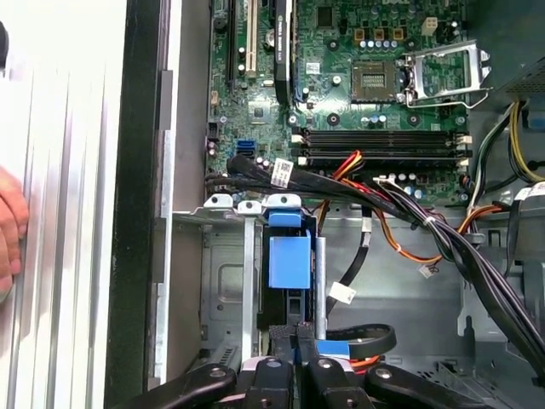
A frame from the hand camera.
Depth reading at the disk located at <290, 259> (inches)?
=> Approximately 6.7 inches.
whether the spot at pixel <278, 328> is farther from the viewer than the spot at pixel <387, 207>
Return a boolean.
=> False
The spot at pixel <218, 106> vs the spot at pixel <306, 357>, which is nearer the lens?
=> The spot at pixel <306, 357>.
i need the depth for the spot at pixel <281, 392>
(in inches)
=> Approximately 3.7 inches.
